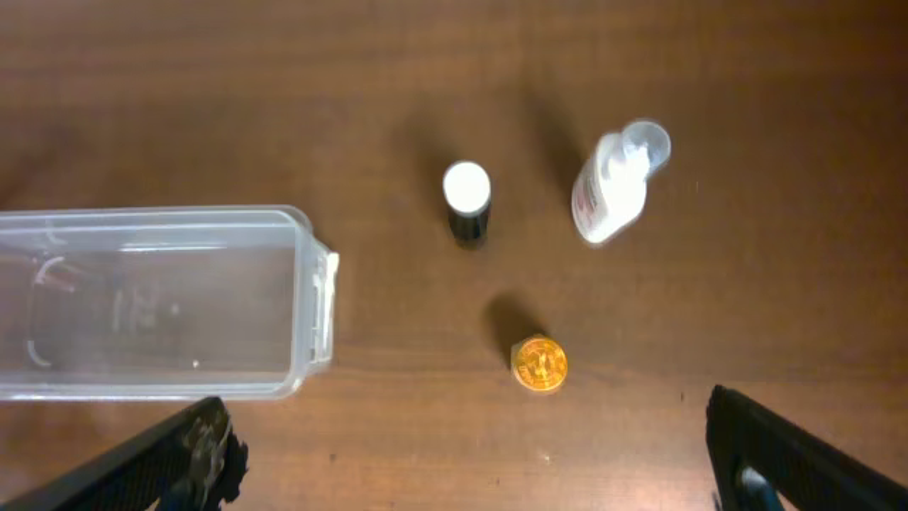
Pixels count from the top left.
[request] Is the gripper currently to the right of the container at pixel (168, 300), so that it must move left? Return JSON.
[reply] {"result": true}
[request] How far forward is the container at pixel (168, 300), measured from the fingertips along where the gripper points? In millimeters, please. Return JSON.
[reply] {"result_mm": 293}
